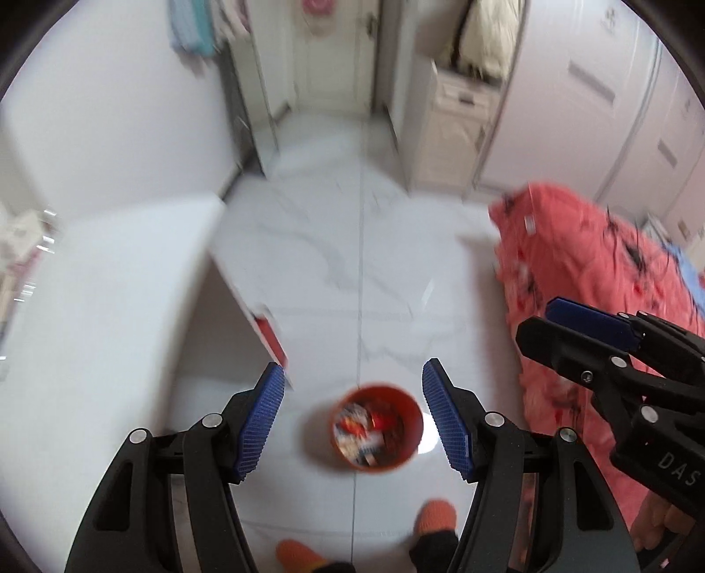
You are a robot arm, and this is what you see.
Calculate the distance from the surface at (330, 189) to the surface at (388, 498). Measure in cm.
147.6cm
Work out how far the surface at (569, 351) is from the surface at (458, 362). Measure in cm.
92.0cm
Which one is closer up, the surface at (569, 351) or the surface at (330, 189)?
The surface at (569, 351)
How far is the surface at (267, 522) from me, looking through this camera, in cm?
60.4cm
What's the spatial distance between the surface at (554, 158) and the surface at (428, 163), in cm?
78.4cm
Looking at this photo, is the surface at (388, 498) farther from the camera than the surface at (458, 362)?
No
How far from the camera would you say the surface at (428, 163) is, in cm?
124.2cm
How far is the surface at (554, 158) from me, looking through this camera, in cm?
104.2cm
